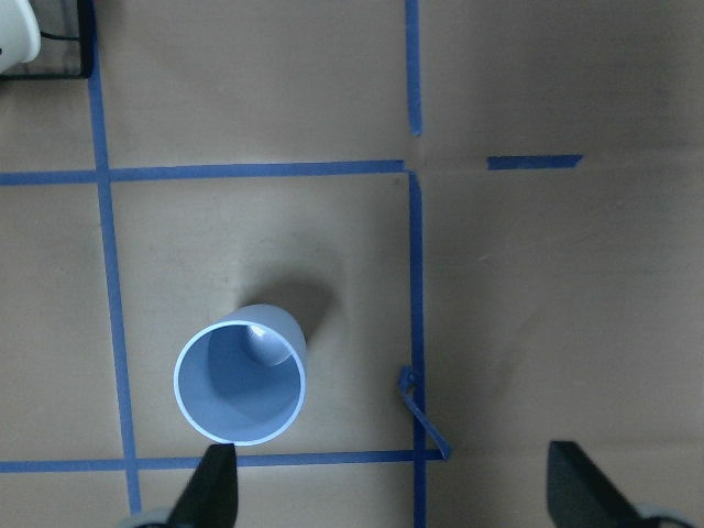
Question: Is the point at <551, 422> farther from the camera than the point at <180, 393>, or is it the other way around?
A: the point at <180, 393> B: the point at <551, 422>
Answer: B

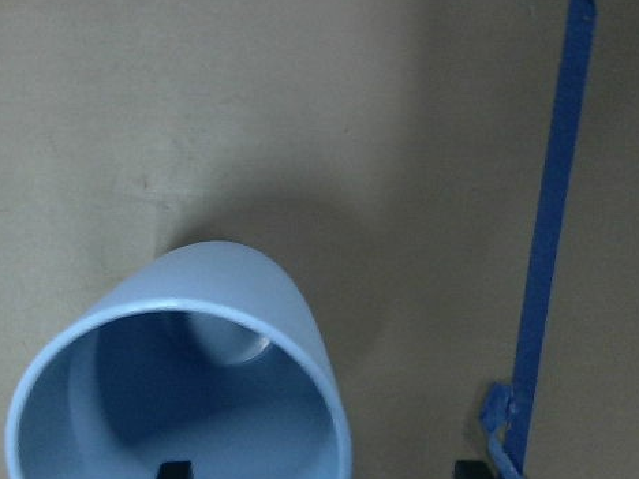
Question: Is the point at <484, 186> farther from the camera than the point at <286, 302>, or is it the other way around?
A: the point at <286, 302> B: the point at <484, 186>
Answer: B

